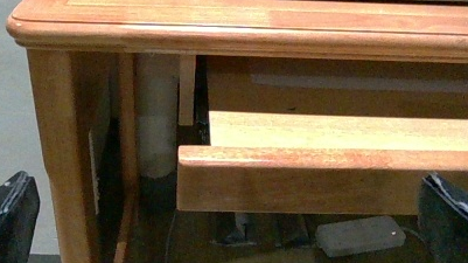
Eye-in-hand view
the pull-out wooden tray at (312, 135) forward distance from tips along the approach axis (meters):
0.24
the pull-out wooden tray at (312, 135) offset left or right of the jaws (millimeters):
right by 95
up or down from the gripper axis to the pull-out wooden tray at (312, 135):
down
